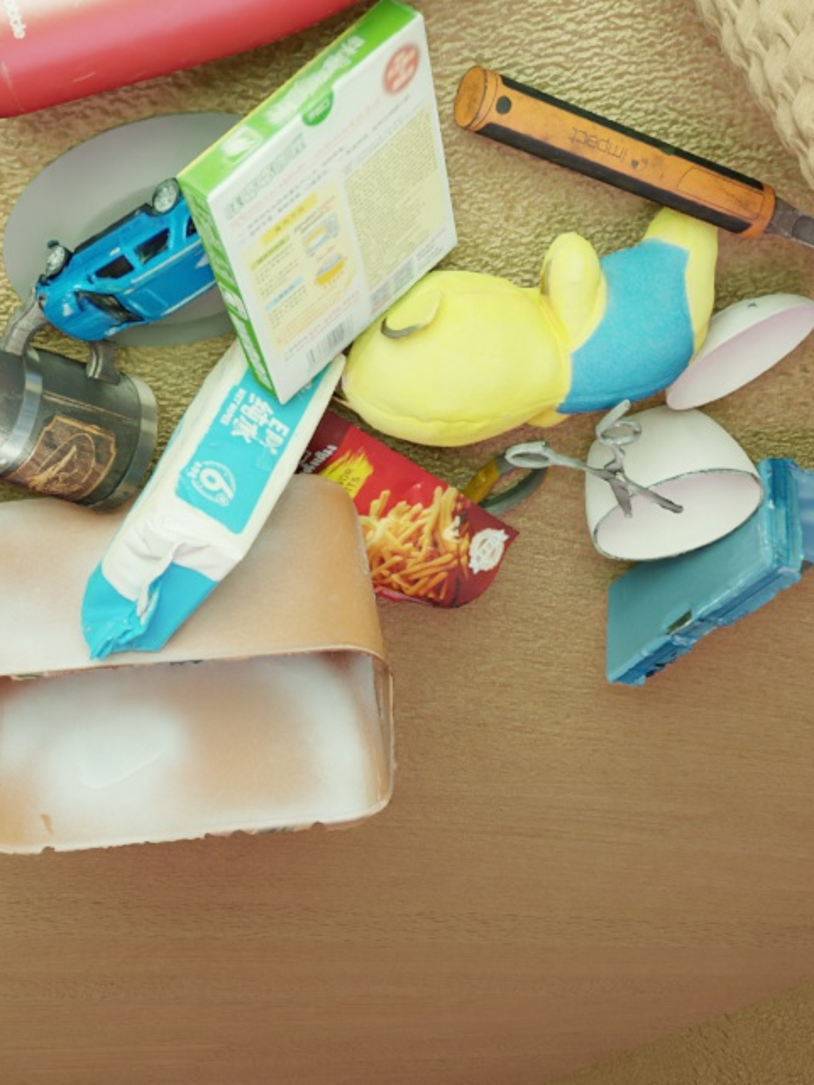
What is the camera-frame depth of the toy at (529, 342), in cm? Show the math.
Opposite edges: (339, 394), (714, 284)
Physical span parallel to the image plane ≈ 22.0 cm
Span in pixels = √((714 - 339)² + (394 - 284)²) = 391 px
Focal length ≈ 1550 px
Depth = focal length × physical span / span in pixels = 1550 × 22.0 / 391 = 87.2 cm
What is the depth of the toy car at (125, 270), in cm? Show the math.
Opposite edges: (50, 324), (193, 218)
Physical span parallel to the image plane ≈ 8.8 cm
Span in pixels = √((193 - 50)² + (324 - 218)²) = 178 px
Depth = focal length × physical span / span in pixels = 1550 × 8.8 / 178 = 76.6 cm
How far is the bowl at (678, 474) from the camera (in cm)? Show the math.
Opposite edges: (583, 487), (763, 489)
Physical span parallel to the image plane ≈ 12.1 cm
Span in pixels = √((763 - 583)² + (489 - 487)²) = 180 px
Depth = focal length × physical span / span in pixels = 1550 × 12.1 / 180 = 104.2 cm
